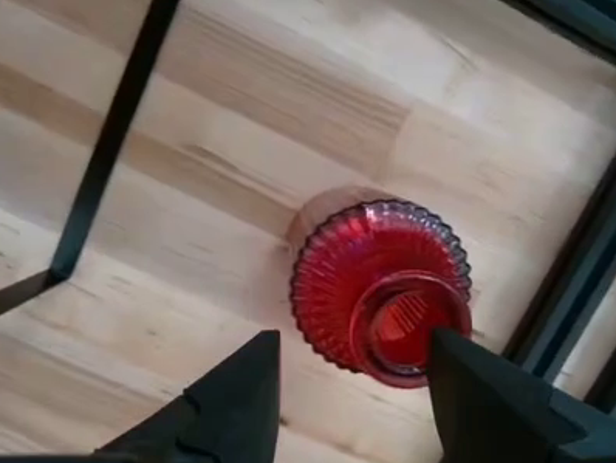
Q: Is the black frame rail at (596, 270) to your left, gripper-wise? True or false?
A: False.
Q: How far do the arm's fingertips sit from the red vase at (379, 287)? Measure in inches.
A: Approximately 0.8 in.
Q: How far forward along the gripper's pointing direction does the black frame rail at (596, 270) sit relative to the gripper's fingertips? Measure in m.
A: Approximately 0.129 m.
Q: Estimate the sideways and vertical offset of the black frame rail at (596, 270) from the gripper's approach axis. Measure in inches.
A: Right by 5.1 in, down by 1.2 in.
